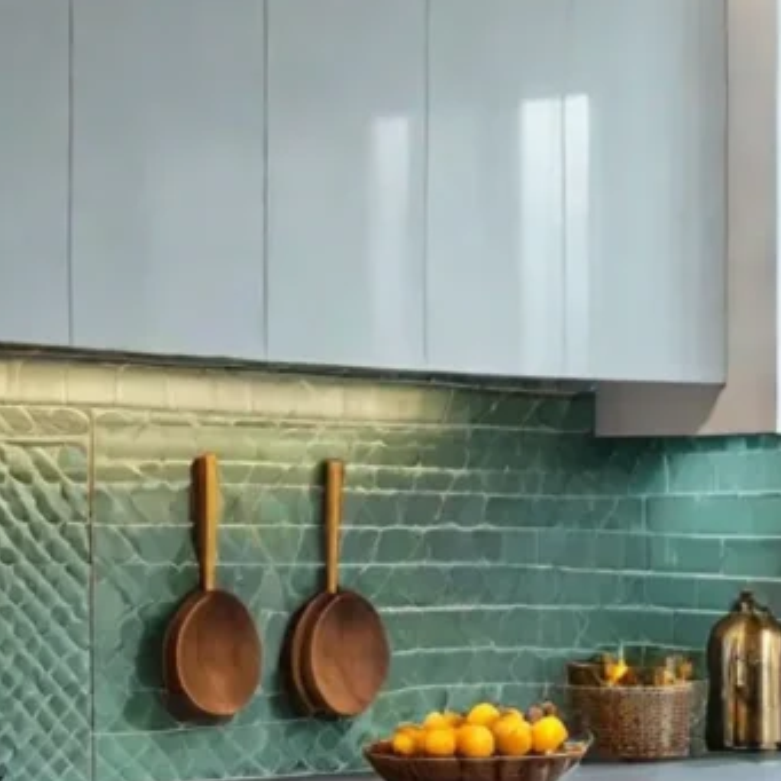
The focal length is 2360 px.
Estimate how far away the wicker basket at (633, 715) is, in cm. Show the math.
Endpoints: (566, 699), (701, 699)
True size ≈ 24.5 cm
Size in pixels = 701 - 566 = 135 px
Distance from the camera = focal length * true size / size in pixels = 2360 * 24.5 / 135 = 428.3 cm
